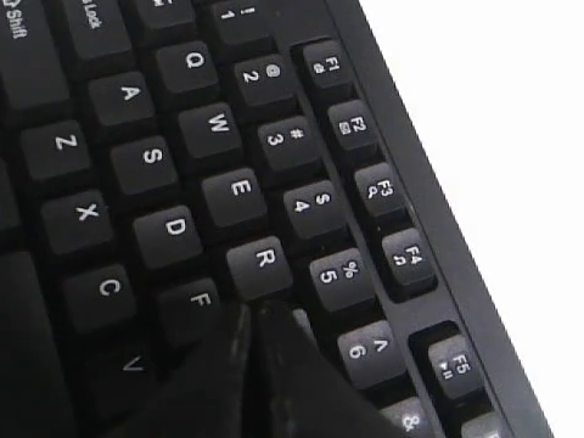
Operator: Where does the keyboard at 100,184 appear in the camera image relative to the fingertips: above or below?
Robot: Above
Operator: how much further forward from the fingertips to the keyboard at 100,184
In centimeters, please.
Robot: 4.0 cm
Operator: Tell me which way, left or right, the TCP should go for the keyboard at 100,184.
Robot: Left
